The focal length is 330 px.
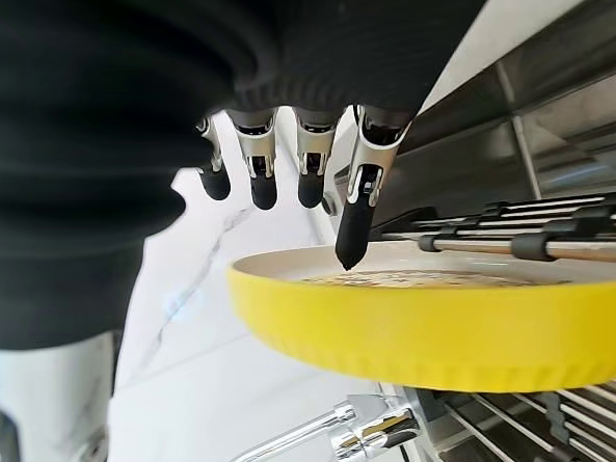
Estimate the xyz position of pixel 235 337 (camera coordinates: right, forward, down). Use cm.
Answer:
(-11.3, 48.9, 16.6)

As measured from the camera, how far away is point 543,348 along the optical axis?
10.4 centimetres

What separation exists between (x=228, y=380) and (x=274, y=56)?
0.514m

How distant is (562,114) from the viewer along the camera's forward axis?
212 millimetres

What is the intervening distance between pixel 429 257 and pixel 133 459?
53.2 centimetres

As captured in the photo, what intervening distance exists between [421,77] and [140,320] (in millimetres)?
500

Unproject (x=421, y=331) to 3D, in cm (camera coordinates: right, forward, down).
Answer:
(3.6, 10.7, 3.3)

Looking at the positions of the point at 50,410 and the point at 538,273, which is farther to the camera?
the point at 538,273

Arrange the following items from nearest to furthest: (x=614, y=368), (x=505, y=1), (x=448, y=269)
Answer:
1. (x=614, y=368)
2. (x=505, y=1)
3. (x=448, y=269)

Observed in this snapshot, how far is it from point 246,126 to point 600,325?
137mm

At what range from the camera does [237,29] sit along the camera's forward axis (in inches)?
2.25

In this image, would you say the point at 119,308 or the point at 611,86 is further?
the point at 611,86

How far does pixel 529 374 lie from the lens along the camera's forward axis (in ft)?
0.349

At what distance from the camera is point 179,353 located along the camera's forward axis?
18.68 inches

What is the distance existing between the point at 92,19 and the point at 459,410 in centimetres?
43.5

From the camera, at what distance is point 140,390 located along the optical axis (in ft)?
1.528

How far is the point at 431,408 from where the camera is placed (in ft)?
1.233

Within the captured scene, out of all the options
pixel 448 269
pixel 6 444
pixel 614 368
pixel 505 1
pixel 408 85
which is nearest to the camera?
pixel 6 444

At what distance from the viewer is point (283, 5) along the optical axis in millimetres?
59

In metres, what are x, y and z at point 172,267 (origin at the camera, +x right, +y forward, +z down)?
(-0.200, 0.467, 0.054)

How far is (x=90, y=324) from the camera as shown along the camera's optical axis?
0.057 m

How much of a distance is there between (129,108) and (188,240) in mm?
448

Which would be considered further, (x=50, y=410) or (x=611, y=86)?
(x=611, y=86)
